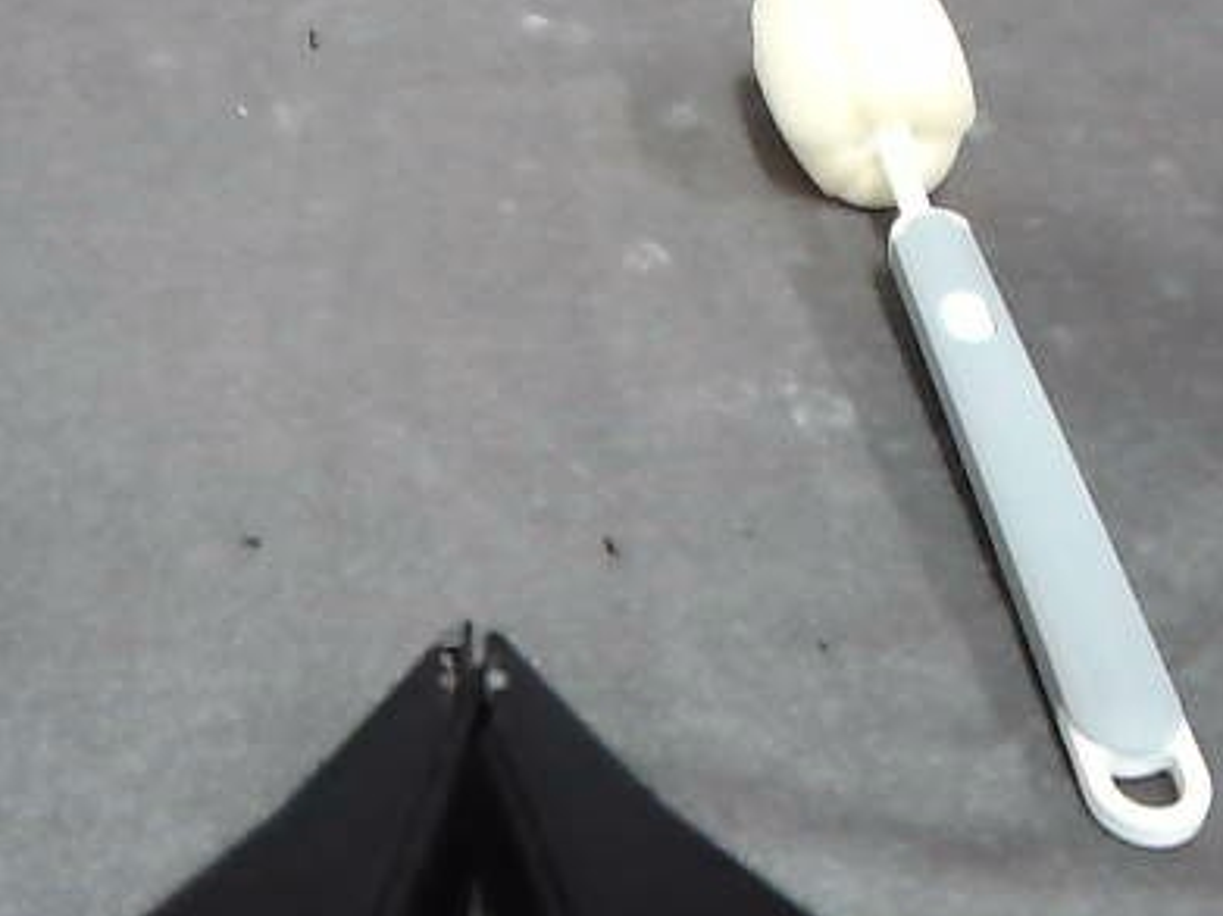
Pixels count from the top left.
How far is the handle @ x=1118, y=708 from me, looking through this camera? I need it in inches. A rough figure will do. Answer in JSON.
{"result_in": 9}
